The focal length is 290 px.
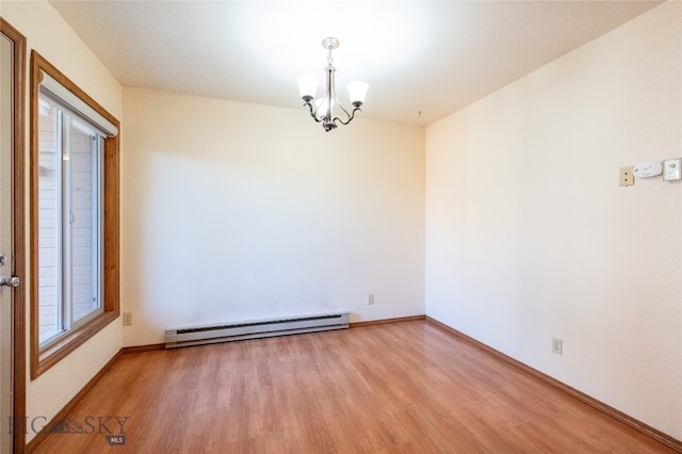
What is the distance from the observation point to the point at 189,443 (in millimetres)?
1617

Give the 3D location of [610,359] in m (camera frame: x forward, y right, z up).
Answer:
(1.91, 1.78, -0.88)

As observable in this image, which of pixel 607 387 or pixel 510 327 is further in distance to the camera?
pixel 510 327

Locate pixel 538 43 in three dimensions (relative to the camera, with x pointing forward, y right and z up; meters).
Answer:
(2.02, 1.38, 1.28)

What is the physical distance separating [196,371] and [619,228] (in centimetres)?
330

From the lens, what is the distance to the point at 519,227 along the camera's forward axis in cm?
256

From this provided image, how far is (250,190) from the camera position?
313 cm

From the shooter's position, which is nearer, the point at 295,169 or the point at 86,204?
the point at 86,204

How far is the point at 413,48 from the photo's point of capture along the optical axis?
209 cm

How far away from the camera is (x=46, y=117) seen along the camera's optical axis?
185cm

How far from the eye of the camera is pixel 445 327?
3434 mm

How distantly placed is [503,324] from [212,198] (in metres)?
3.11

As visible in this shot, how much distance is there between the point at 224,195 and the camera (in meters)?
3.03

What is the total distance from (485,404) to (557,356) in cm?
75

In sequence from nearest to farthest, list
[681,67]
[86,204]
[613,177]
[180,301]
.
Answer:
[681,67]
[613,177]
[86,204]
[180,301]

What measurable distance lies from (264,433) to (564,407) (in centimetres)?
199

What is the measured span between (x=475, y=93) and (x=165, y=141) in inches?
121

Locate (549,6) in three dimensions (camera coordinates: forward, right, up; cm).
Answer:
(168, 121, 128)

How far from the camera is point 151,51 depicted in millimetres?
2174

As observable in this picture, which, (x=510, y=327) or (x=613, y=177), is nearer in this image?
(x=613, y=177)

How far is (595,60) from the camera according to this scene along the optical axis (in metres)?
1.98

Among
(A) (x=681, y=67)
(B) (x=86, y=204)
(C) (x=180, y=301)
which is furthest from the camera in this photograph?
(C) (x=180, y=301)

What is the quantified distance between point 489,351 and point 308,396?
1.85m
